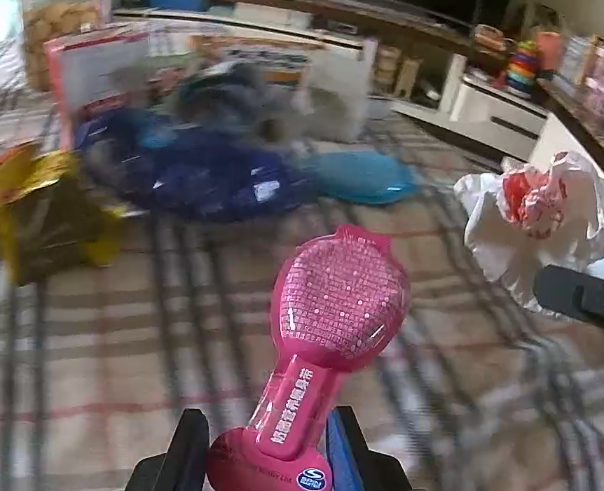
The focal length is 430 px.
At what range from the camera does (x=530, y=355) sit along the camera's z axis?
17.6 centimetres

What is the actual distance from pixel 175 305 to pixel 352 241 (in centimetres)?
7.8

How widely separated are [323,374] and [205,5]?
6.330 ft

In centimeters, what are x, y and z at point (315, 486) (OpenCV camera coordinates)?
(0.4, 6.3, 10.1)

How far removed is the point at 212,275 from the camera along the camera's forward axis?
186 mm

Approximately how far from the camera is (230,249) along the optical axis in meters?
0.200

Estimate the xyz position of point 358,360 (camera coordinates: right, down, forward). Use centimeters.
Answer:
(1.7, 3.4, 12.4)

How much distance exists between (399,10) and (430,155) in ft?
5.203

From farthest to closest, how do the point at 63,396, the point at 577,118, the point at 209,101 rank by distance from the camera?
1. the point at 577,118
2. the point at 209,101
3. the point at 63,396

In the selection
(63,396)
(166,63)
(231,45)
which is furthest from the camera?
(231,45)

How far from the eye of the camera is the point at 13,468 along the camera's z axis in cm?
10.5

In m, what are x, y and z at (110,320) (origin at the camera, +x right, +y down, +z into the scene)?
(-0.076, 0.028, 0.158)

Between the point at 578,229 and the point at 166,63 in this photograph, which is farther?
the point at 166,63

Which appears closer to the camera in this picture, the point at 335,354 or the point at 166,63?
the point at 335,354

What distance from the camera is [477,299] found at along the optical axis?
0.210m

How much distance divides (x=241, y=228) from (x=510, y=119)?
164.4 centimetres

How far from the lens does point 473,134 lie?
1610 millimetres

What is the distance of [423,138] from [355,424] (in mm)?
288

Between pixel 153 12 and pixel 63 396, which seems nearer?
pixel 63 396

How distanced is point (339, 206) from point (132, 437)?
0.529 feet

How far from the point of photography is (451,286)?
0.215 meters

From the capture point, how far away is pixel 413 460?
0.131m

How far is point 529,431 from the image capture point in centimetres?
15.1
